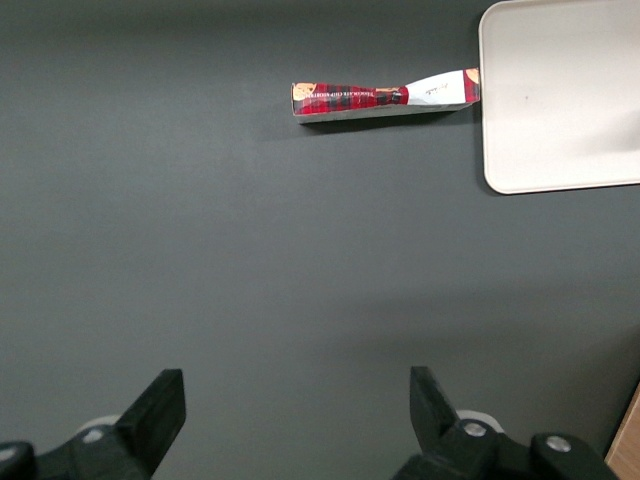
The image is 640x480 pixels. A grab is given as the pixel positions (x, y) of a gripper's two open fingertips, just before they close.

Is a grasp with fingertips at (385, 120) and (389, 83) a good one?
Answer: Yes

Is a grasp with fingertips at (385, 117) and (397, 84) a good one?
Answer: Yes

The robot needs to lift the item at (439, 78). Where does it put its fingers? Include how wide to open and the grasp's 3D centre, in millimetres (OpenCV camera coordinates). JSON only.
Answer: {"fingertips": [[382, 85], [384, 119]], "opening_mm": 42, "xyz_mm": [78, -184, 499]}

